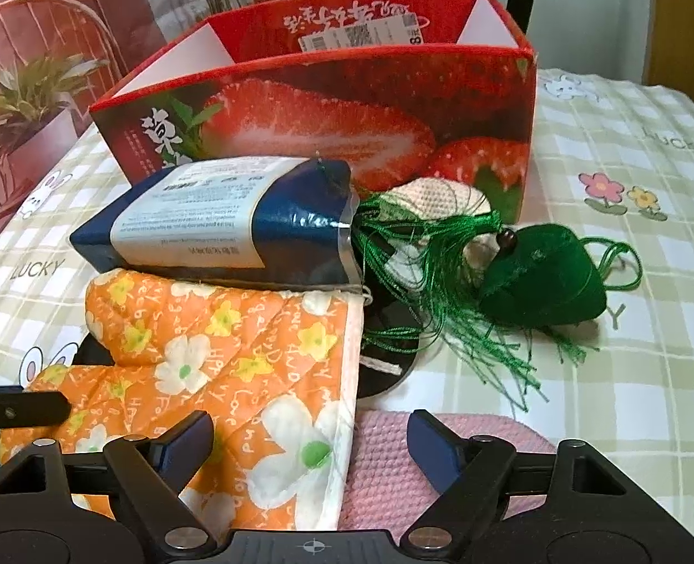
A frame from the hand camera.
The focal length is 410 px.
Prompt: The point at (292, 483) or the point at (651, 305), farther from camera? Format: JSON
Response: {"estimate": "point at (651, 305)"}

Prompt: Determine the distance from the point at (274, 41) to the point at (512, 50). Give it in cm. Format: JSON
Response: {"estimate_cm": 31.3}

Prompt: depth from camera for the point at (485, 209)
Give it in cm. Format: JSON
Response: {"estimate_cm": 23.5}

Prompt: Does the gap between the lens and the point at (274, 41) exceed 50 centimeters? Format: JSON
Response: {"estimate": false}

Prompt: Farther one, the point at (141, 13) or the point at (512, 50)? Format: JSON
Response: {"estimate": "point at (141, 13)"}

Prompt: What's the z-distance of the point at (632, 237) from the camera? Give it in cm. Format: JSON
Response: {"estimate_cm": 25.1}

